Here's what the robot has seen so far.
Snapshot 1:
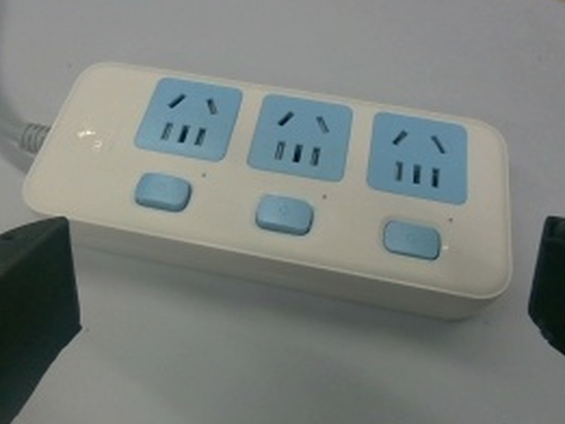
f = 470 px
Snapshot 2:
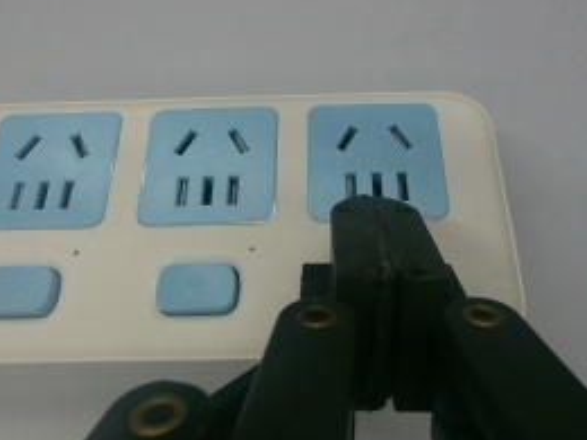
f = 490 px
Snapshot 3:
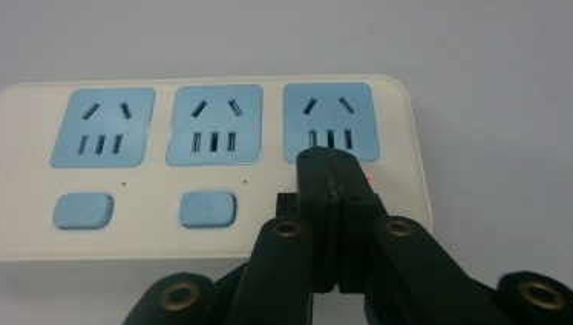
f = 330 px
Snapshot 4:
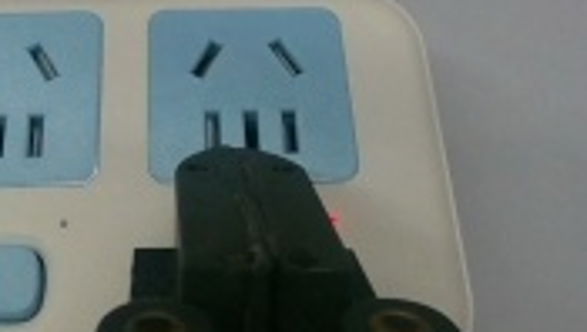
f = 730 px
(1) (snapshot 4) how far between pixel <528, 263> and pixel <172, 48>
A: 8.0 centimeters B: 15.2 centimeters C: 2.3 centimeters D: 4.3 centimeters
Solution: A
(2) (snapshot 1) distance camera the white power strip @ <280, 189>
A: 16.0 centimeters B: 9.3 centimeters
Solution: A
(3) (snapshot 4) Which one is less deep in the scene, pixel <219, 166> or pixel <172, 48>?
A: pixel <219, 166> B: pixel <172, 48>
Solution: A
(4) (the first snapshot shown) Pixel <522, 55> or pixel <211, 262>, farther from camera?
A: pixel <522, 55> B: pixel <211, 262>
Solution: A
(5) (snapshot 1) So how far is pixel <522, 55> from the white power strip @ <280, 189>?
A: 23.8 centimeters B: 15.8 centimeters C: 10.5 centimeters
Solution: B
